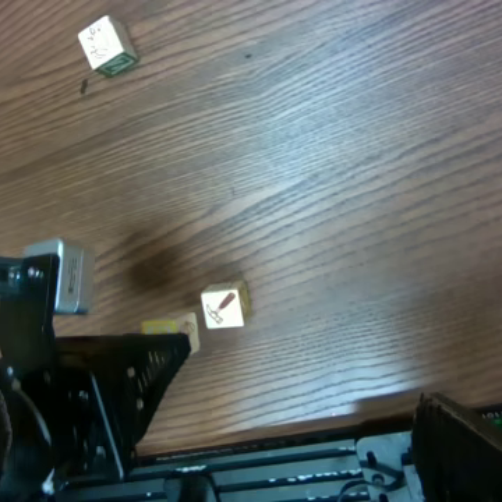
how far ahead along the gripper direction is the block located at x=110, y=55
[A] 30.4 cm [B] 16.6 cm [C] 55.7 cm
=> A
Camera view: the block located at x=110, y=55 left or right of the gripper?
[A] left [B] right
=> A
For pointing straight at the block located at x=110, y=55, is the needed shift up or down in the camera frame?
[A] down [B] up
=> B
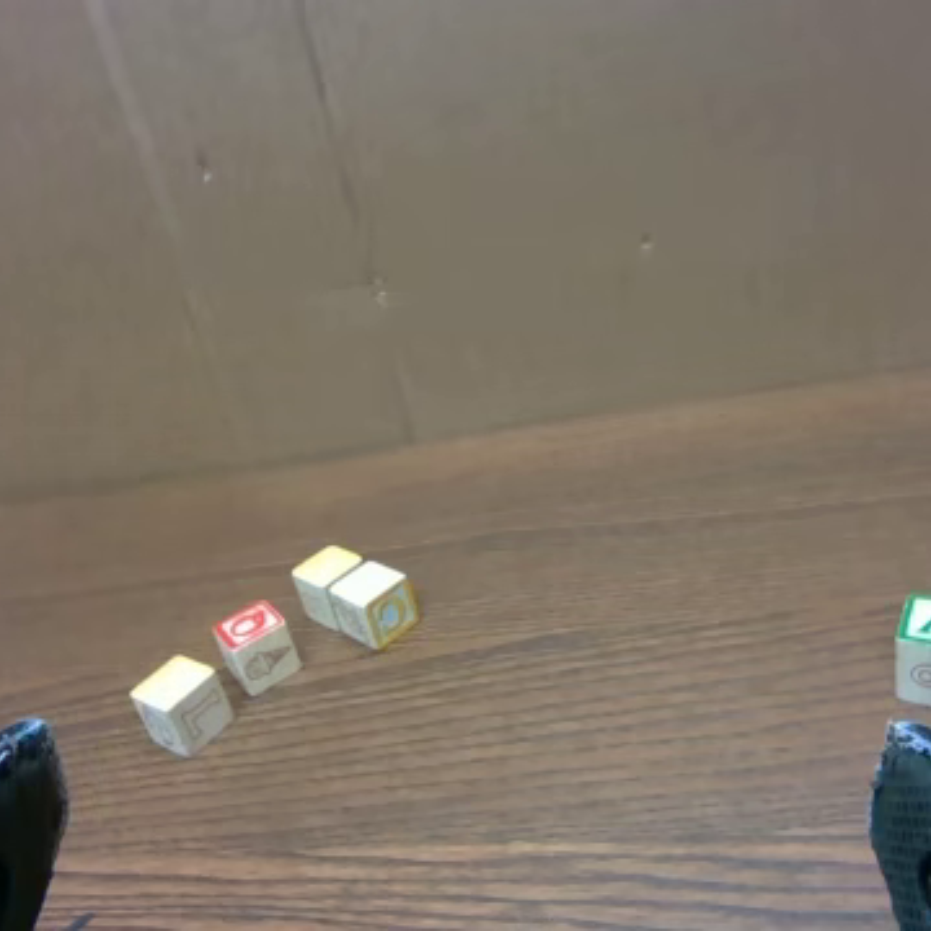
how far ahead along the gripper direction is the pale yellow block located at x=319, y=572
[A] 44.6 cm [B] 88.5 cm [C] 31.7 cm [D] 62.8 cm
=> C
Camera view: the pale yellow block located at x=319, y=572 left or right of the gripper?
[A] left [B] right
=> A
